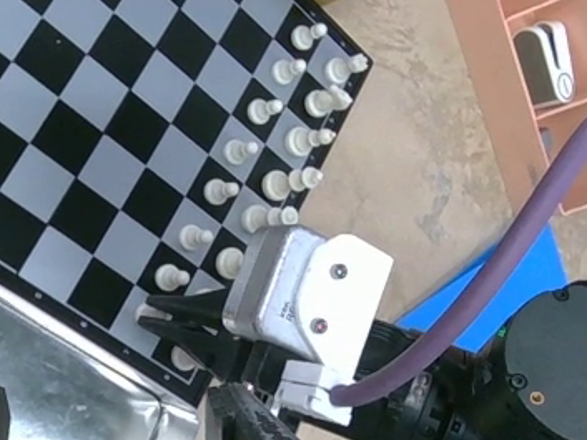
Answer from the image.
Q: From where this photo was taken, how far away is the point at (132, 102)? [centimetres]
A: 41.4 cm
Q: How far is the point at (55, 286) from me, looking through this camera? [centimetres]
A: 37.8 cm
Q: Please tell me the depth of the point at (128, 200) as seen from the camera. [centimetres]
A: 40.9 cm
Q: Is it the case that the point at (230, 362) lies farther from the camera than the point at (268, 118)?
A: No
Q: How far is the point at (343, 346) from me, looking through this camera? [centimetres]
A: 24.6 cm
Q: What's the straight distance from the point at (559, 326) over to the point at (230, 362)? [centimetres]
A: 12.9 cm
